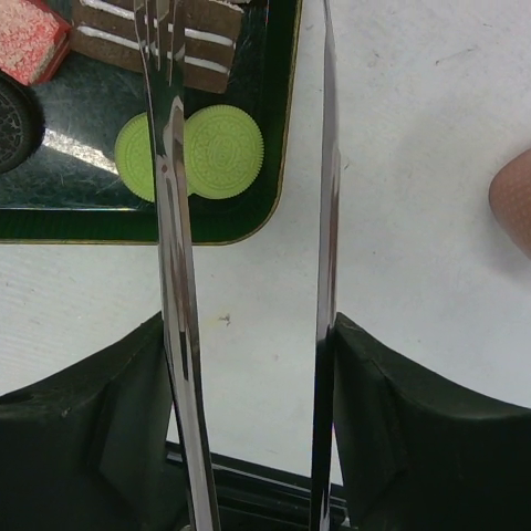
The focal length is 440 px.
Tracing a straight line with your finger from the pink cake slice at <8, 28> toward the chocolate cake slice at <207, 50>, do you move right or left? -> Right.
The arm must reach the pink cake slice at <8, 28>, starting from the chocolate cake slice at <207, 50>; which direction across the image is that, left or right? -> Left.
